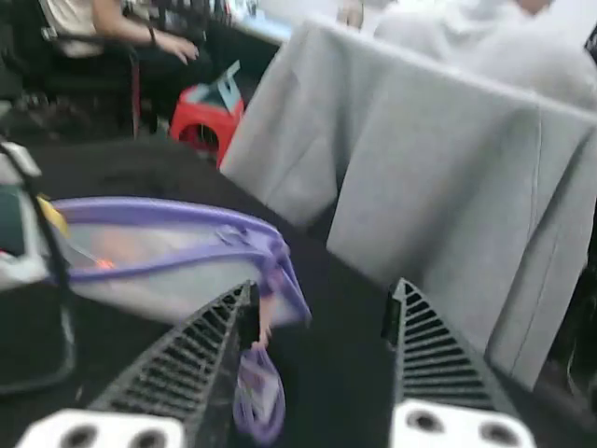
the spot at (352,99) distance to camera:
0.709 m
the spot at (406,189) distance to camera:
0.658 m
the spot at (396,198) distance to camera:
0.672 m
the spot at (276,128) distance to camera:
0.818 m
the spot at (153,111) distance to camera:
2.145 m
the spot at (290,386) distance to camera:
0.363 m
